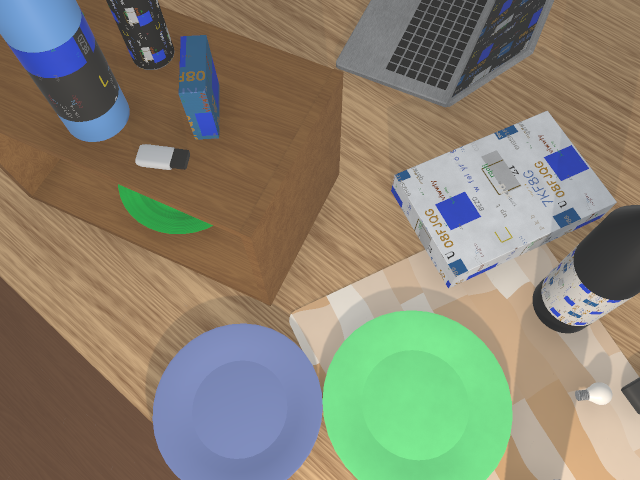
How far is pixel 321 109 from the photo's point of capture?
694 mm

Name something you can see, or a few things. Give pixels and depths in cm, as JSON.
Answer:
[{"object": "plug", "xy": [162, 157], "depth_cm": 65.6}]

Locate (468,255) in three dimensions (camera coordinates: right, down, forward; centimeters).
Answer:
(21.2, 2.2, 82.7)

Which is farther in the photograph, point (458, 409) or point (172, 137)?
point (458, 409)

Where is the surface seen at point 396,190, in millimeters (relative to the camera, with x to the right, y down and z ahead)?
(119, -77, 904)

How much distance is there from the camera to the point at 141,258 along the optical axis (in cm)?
88.9

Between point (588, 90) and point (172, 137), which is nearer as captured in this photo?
point (172, 137)

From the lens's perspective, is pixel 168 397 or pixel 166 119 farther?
pixel 168 397

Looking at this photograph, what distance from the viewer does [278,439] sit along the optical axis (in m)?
0.777

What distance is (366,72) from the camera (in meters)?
1.013

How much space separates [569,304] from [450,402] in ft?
0.671

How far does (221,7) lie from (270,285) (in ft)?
1.933

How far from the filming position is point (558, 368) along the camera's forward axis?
0.815 metres

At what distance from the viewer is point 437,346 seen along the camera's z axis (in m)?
0.821

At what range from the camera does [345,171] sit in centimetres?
94.7

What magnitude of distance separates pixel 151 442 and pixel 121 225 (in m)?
0.799

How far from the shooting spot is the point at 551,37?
1.056 metres

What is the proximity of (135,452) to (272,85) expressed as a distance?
1126 mm
